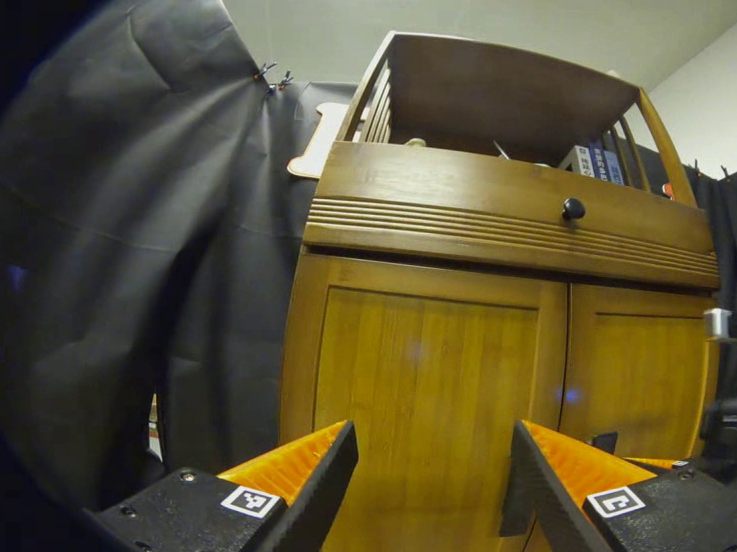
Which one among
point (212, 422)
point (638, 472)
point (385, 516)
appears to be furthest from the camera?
point (212, 422)

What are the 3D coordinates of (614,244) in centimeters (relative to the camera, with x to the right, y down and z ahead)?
(26.0, -4.0, 26.7)

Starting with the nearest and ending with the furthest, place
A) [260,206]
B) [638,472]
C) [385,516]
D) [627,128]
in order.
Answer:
[638,472]
[385,516]
[627,128]
[260,206]

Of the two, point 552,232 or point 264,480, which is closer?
point 264,480

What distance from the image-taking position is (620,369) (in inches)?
9.26

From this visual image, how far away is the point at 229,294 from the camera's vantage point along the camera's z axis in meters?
0.69

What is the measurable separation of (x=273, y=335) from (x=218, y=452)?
36.9 centimetres

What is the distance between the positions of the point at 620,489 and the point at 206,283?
2.417 ft

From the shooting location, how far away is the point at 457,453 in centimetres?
24.1

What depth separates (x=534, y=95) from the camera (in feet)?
1.71

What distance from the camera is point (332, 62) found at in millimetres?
1297

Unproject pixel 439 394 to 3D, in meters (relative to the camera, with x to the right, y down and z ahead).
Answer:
(0.058, 0.118, 0.257)

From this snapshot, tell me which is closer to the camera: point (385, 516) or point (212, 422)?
point (385, 516)

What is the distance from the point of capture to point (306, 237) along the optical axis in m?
0.30

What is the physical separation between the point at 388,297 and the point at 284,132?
73.9cm

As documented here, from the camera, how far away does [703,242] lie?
0.25 metres

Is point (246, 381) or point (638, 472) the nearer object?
point (638, 472)

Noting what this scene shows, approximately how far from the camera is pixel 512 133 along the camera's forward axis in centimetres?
65.3

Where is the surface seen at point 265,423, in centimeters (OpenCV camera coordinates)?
(-25.1, 37.2, 63.6)

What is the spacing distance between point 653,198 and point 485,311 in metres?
0.30

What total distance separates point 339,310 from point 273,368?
18.24 inches

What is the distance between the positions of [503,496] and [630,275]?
29.5cm

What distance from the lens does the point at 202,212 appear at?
0.61m
